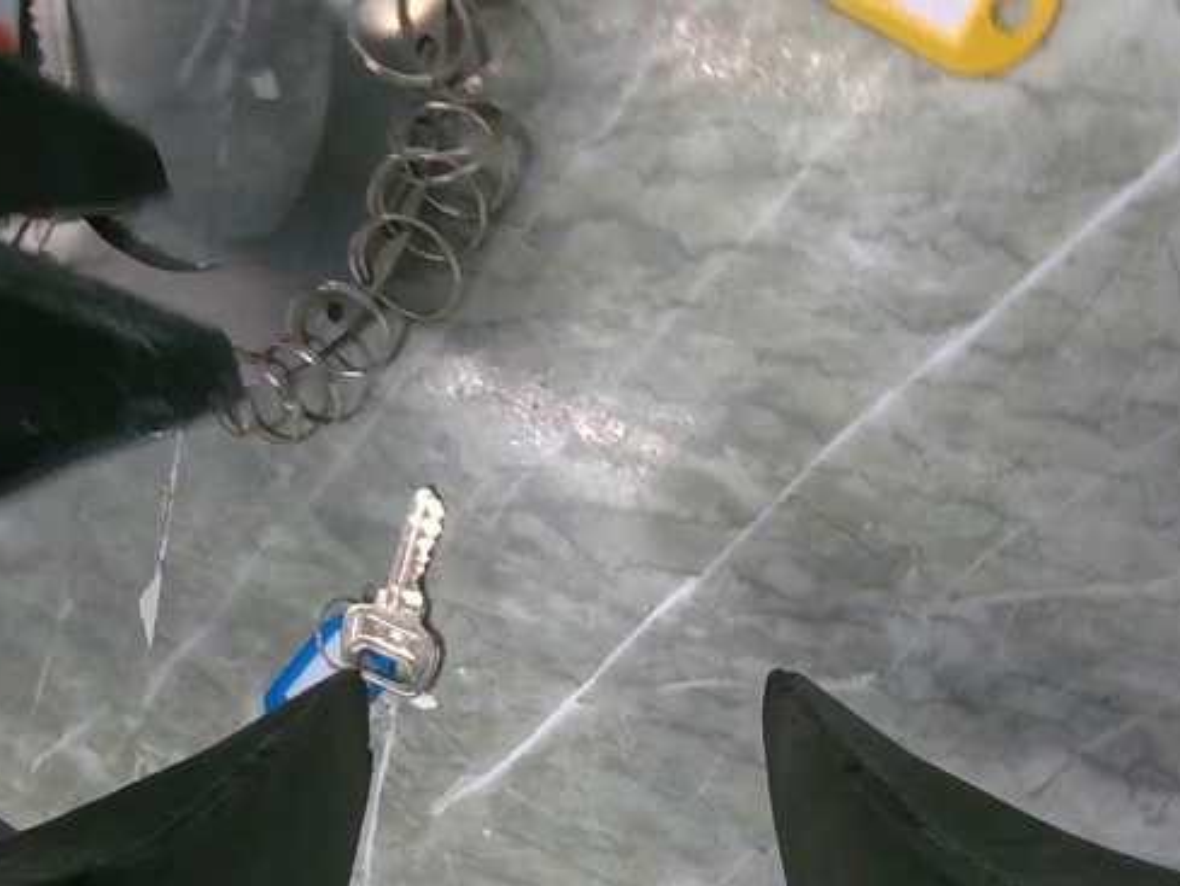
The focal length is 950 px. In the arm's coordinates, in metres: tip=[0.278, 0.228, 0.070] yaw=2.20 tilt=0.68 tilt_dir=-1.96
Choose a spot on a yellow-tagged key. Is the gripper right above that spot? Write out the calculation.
Yellow-tagged key: pixel (968, 37)
Where the gripper would land: (683, 584)
Gap right in the picture ≈ 0.046 m
Gap up in the picture ≈ 0.099 m
Picture right, in the arm's axes = (cos(yaw), sin(yaw)) = (cos(2.20), sin(2.20)) = (-0.589, 0.808)
Picture up, in the arm's axes = (-sin(yaw), cos(yaw)) = (-0.808, -0.589)
Move = gap right * picture right + gap up * picture up = 0.046 * (-0.589, 0.808) + 0.099 * (-0.808, -0.589) = (-0.107, -0.021) m
Target = tip + move = (0.278, 0.228) + (-0.107, -0.021) = (0.171, 0.207) m
Distance to move = sqrt((-0.107)^2 + (-0.021)^2) = 0.109 m
Lined up (within 0.02 m)? 0.109 >= 0.02, so no
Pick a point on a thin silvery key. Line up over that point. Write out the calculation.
Thin silvery key: pixel (389, 628)
Where the gripper would land: (683, 584)
Gap right in the picture ≈ -0.073 m
Gap up in the picture ≈ -0.020 m
Picture right, in the arm's axes = (cos(yaw), sin(yaw)) = (cos(2.20), sin(2.20)) = (-0.589, 0.808)
Picture up, in the arm's axes = (-sin(yaw), cos(yaw)) = (-0.808, -0.589)
Move = gap right * picture right + gap up * picture up = -0.073 * (-0.589, 0.808) + (-0.020) * (-0.808, -0.589) = (0.059, -0.047) m
Target = tip + move = (0.278, 0.228) + (0.059, -0.047) = (0.337, 0.181) m
Distance to move = sqrt(0.059^2 + (-0.047)^2) = 0.075 m
Already lined up (within 0.02 m)? 0.075 >= 0.02, so no
